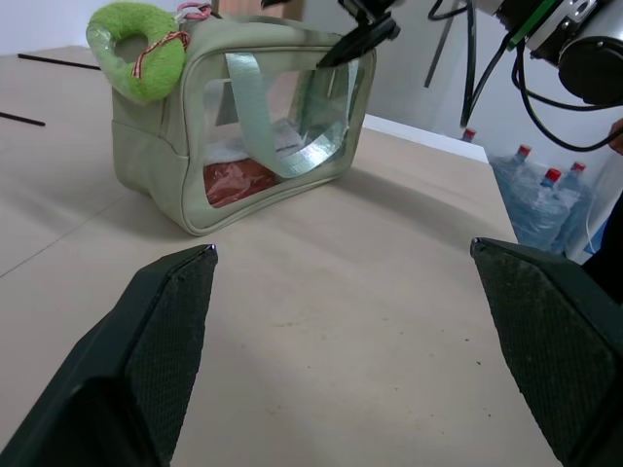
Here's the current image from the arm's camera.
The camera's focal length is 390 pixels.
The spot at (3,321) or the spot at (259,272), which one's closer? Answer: spot at (3,321)
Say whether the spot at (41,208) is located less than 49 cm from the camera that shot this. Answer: Yes
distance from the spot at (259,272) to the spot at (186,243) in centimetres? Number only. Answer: 6.4
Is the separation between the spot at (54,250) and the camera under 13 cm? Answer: No
